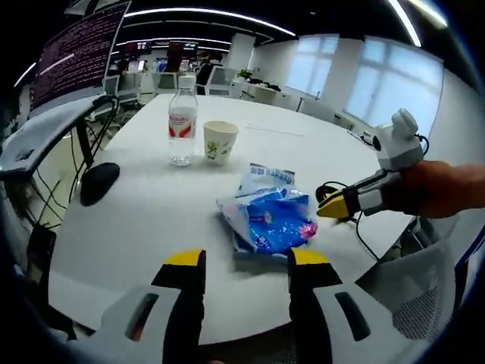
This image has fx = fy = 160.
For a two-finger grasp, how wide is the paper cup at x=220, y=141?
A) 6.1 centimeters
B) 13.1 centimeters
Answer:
A
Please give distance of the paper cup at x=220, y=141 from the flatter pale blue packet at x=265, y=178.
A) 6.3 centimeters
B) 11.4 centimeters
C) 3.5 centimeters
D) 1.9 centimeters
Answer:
B
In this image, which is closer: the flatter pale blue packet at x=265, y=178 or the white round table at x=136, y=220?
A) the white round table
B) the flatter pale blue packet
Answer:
A
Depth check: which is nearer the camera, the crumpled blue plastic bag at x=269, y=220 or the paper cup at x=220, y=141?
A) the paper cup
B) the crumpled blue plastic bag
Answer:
B
